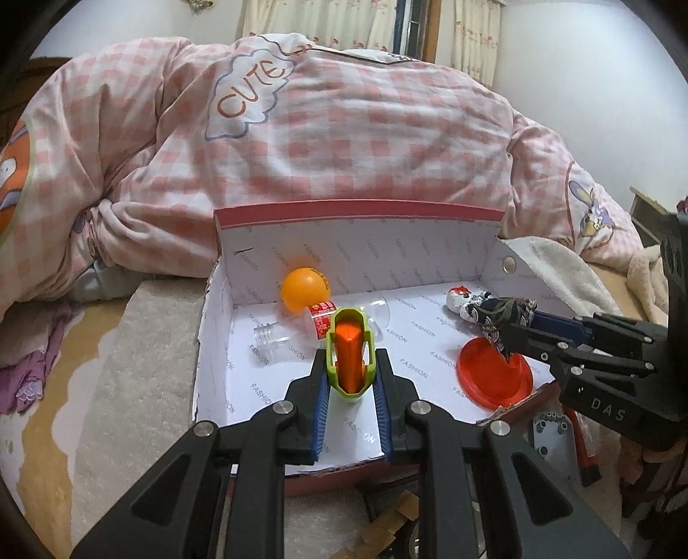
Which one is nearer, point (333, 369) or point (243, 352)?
point (333, 369)

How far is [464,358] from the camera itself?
18.5 cm

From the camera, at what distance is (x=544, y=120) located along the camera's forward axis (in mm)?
1510

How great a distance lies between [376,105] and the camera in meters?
0.211

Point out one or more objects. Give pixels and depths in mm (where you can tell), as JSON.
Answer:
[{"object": "orange ball", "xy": [304, 289], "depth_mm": 195}, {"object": "pink checked quilt", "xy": [344, 142], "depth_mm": 213}, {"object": "clear bottle", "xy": [297, 333]}, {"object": "open cardboard box", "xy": [356, 214], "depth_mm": 201}]

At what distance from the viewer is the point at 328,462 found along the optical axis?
0.126 meters

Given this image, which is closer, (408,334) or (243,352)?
(243,352)

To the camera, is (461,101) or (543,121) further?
(543,121)

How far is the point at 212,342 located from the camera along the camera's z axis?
14.4 centimetres

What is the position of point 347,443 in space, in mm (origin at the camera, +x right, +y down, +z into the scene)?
(-1, 91, 136)

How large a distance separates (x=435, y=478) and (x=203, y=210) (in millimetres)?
238

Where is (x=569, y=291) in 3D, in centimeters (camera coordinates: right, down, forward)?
(30.9, 0.4, 27.6)

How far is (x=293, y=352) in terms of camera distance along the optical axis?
188 millimetres

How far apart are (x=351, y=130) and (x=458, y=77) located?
187 mm

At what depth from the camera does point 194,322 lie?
0.198 meters

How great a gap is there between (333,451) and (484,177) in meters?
0.317

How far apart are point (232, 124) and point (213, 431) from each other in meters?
0.239

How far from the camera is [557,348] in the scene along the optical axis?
11.6 cm
